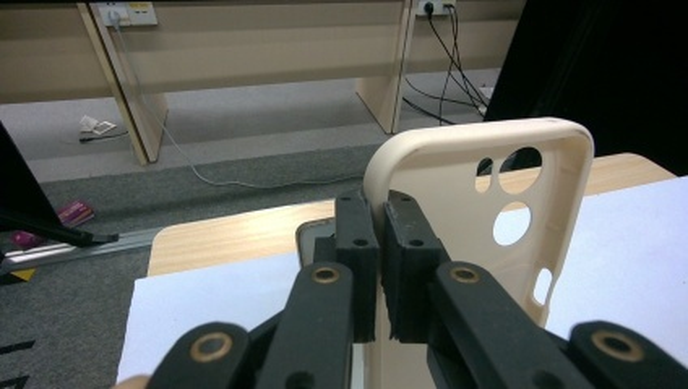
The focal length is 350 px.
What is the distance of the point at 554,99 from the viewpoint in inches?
52.87

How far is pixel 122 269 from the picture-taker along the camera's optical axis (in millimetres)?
1175

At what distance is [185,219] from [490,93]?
66.39 inches

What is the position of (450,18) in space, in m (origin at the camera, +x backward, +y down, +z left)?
(-1.521, -0.768, -0.463)

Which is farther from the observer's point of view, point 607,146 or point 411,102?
point 411,102

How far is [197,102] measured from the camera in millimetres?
2146

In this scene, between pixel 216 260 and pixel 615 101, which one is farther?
pixel 615 101

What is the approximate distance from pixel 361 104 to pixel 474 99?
663mm

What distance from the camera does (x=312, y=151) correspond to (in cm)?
175.9

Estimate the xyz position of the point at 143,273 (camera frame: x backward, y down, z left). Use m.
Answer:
(-1.173, 0.262, 0.670)

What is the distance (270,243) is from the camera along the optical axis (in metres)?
0.44

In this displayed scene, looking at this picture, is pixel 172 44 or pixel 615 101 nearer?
pixel 615 101

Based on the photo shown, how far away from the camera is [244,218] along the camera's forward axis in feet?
1.55

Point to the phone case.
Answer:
[474, 213]

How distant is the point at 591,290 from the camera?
37.3 centimetres

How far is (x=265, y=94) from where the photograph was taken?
88.43 inches

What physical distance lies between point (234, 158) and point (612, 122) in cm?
154.6

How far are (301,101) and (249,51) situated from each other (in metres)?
0.73
